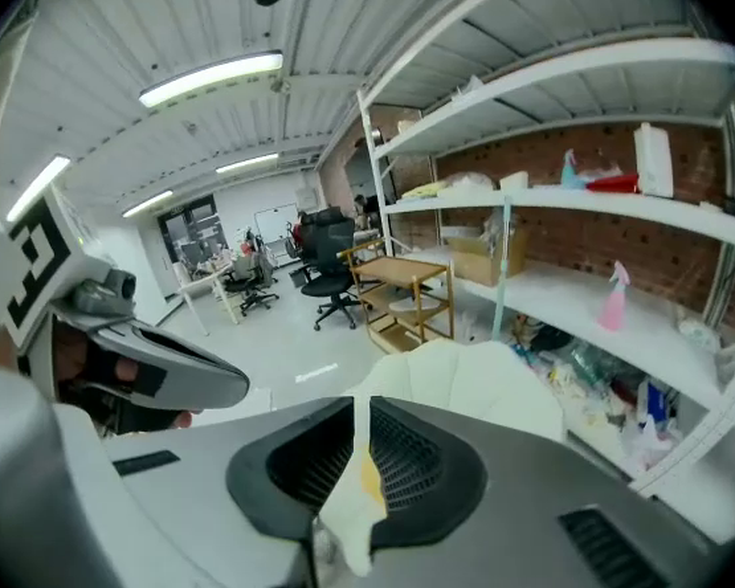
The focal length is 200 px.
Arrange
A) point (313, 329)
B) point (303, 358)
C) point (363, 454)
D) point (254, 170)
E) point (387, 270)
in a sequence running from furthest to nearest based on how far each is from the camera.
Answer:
point (254, 170) → point (313, 329) → point (303, 358) → point (387, 270) → point (363, 454)

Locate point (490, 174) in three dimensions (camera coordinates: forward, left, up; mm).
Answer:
(1231, -915, 888)

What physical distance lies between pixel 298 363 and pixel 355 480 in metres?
1.212

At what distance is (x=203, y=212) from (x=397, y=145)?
21.315 feet

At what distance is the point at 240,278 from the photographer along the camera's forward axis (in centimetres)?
292.6

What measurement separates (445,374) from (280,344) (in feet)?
5.767

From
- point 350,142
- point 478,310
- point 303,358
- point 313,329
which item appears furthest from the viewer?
point 350,142

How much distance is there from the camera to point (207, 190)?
13.960 feet

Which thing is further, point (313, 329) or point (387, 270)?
point (313, 329)

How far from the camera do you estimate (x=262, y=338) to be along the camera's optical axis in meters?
2.132

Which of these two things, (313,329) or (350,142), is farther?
(350,142)

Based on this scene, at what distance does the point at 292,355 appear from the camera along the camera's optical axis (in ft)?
5.733

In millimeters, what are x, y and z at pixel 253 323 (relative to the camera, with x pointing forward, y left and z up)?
(2537, 1593, -414)

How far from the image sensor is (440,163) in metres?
1.613

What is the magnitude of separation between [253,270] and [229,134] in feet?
8.591

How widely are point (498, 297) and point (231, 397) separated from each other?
0.906 m

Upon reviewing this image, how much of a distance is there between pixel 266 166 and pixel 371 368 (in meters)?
5.697

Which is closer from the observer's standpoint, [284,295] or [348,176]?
[348,176]

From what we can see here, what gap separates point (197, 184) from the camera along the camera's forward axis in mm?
3686

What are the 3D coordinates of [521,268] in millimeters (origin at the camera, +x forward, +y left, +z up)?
(955, -850, 146)

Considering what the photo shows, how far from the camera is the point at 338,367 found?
1.493 meters

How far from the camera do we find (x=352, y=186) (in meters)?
2.568

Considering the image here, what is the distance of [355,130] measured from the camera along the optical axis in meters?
2.801
